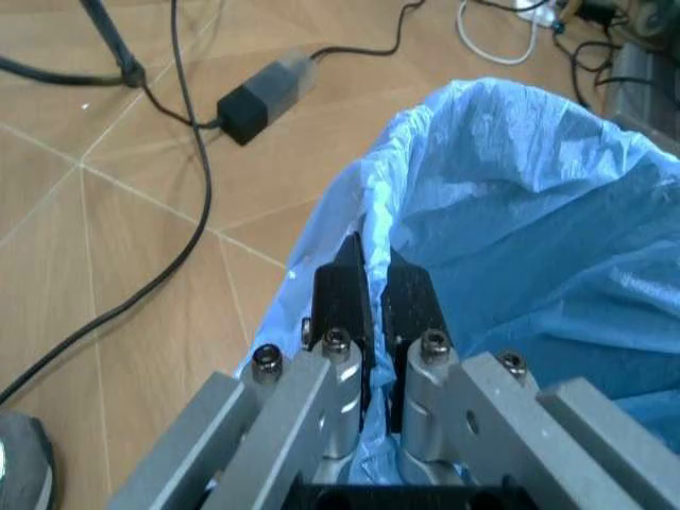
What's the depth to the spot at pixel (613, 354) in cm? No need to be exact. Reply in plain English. The spot at pixel (613, 354) lies at roughly 22 centimeters from the camera.
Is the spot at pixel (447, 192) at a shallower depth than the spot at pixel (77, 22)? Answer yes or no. Yes
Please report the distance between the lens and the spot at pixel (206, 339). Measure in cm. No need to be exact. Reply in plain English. Relative to the camera, the spot at pixel (206, 339) sits at a depth of 37 centimeters.
